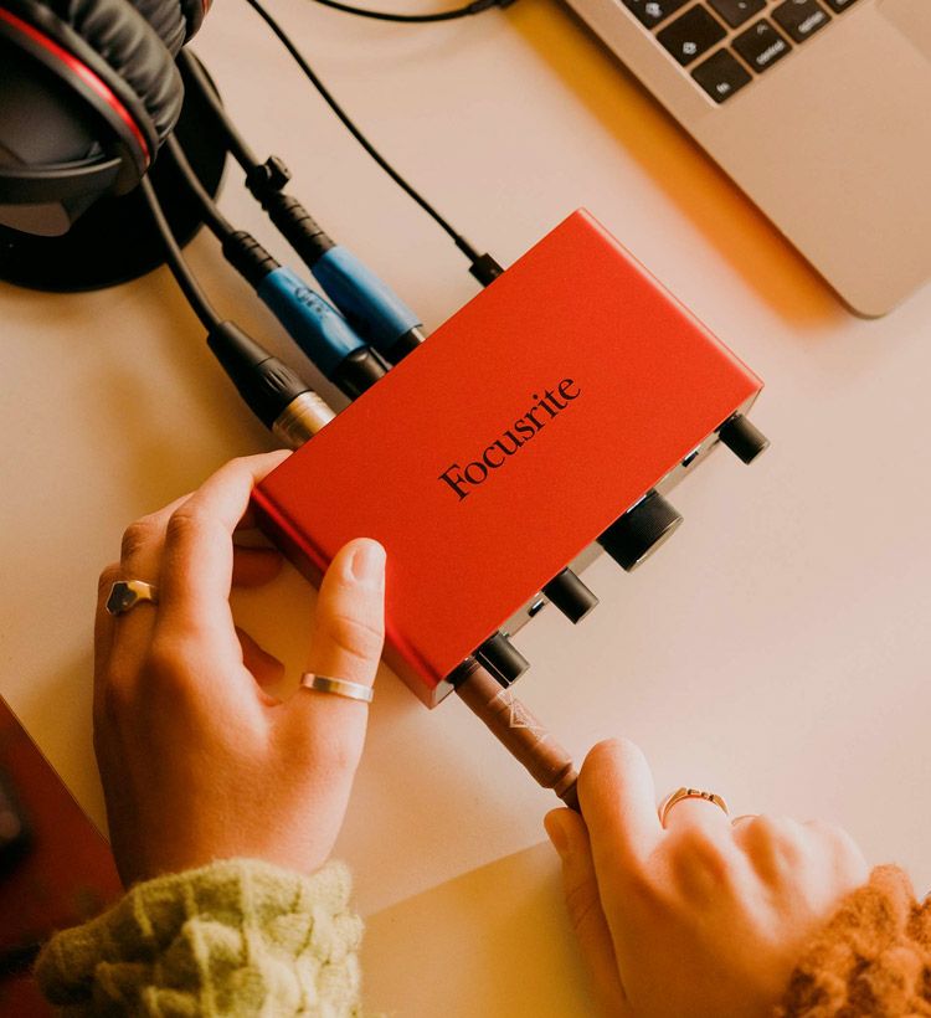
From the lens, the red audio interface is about 446mm away.
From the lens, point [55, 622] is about 477mm away.
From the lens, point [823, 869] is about 441mm away.
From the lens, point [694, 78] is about 516mm away.
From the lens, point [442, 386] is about 449mm away.
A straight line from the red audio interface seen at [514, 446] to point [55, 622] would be 163mm long.
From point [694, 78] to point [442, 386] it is 159mm.
